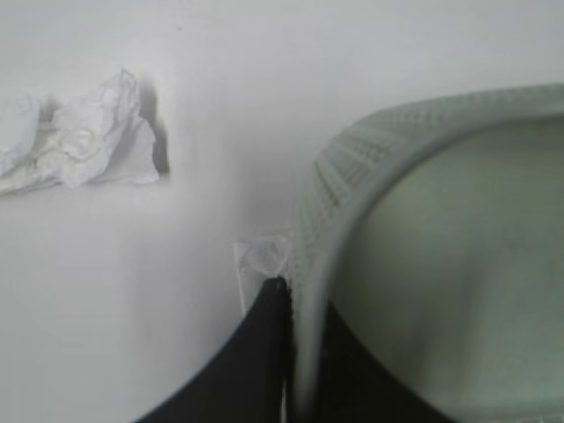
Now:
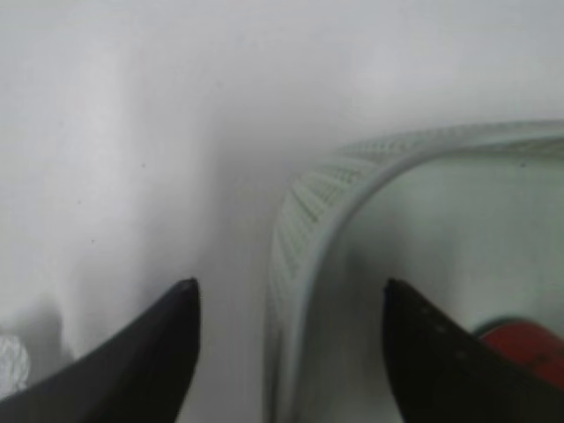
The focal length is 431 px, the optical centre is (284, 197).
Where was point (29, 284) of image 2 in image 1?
[134, 62]
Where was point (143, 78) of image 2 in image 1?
out of view
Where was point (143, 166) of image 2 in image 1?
out of view
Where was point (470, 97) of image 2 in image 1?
out of view
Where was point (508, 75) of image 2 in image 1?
out of view
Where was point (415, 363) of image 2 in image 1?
on the gripper
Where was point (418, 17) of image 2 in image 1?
out of view
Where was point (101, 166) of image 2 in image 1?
out of view
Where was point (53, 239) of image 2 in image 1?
[152, 24]
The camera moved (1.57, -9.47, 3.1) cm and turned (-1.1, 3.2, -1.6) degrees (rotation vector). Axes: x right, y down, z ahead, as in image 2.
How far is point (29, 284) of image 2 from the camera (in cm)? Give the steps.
In image 1: (134, 62)
Lens distortion: small
Without the rotation = (134, 62) rotated by (1.1, -3.2, 1.6) degrees = (109, 45)
Shift in y = 45 - 284 = -239 px
Pixels from centre = 45 - 197 = -152 px
Depth = (focal length × move down - pixels from centre × move ahead) / shift = (431 × (-9.47) - (-152) × 3.1) / (-239) = (-4081.57 - (-471.2)) / (-239) = -3610.37 / (-239) = 15.1 cm
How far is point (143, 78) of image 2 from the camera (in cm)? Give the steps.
In image 1: out of view, so can't triangulate
Estimated depth ≈ 14.9 cm
